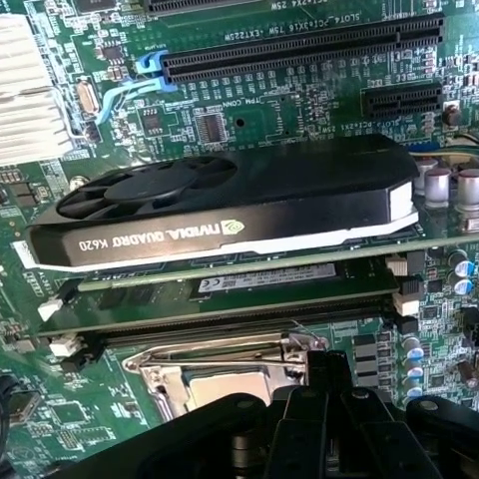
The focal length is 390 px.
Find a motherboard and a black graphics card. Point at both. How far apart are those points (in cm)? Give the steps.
Motherboard: at (275, 110), depth ≈ 14.1 cm
Black graphics card: at (226, 205), depth ≈ 8.3 cm
Offset across the image ≈ 4.1 cm
Depth offset = 14.1 - 8.3 = 5.8 cm
Distance = √(offset across the image² + depth offset²) = √(4.1² + 5.8²) = 7.1 cm
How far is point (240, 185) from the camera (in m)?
0.093
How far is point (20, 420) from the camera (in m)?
0.193
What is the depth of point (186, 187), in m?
0.101
